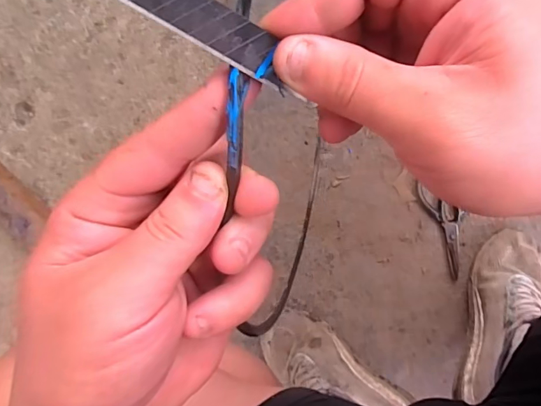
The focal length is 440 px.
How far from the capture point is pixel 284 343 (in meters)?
0.76

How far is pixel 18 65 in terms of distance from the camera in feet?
2.59

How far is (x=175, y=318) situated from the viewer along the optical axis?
0.18 meters

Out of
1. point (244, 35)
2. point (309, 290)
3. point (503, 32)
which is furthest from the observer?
point (309, 290)

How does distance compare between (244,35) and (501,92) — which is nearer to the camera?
(501,92)

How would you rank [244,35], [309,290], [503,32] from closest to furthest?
[503,32]
[244,35]
[309,290]

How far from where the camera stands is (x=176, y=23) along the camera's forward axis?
15.6 cm

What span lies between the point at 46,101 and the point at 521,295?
82.6 cm

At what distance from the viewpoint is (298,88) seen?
160 mm

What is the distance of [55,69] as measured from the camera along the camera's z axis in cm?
77.8

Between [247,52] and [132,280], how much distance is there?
3.61 inches

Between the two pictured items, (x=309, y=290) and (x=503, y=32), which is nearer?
(x=503, y=32)

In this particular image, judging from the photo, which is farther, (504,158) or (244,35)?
(244,35)

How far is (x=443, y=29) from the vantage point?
0.443 ft

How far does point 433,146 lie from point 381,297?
0.67 meters

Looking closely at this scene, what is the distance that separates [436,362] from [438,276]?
0.509 ft

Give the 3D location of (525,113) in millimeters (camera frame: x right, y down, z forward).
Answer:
(80, -28, 126)

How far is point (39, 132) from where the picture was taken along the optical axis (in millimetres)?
818

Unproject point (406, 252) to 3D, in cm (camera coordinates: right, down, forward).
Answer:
(23.3, 8.1, 73.6)

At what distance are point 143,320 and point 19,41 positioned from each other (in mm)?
776

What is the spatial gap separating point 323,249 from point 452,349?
0.28m

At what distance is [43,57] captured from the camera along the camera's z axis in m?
0.78

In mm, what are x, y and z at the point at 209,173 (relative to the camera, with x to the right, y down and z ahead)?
(-22, -13, 178)
